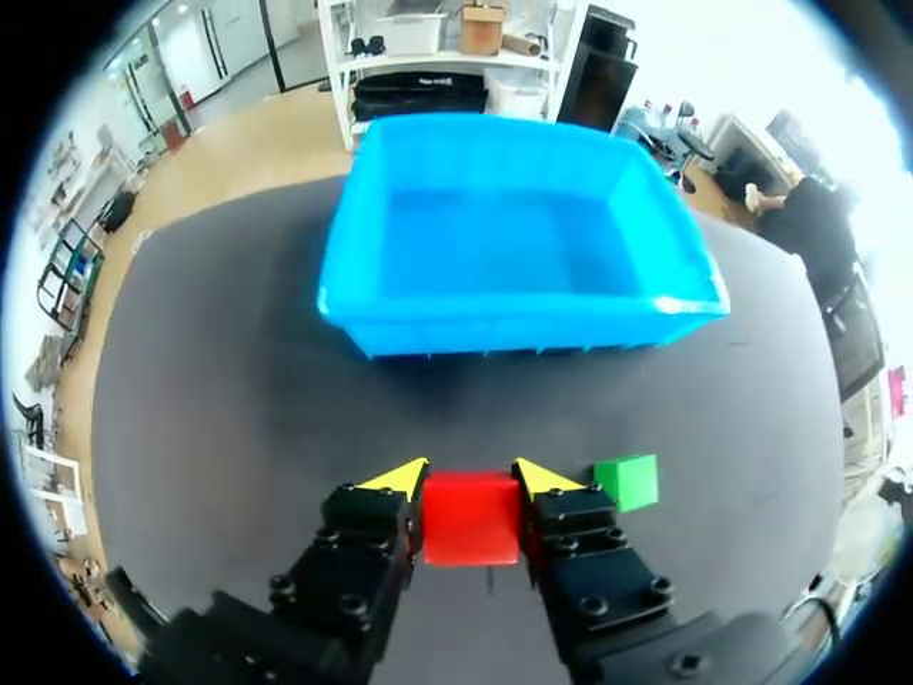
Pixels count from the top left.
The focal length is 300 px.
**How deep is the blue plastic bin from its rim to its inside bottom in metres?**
0.07

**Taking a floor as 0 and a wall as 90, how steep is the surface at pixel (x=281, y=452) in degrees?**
0

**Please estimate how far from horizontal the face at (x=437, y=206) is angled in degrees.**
5

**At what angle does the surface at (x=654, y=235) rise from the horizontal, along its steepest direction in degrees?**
87

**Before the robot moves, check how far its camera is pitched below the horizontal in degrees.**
68

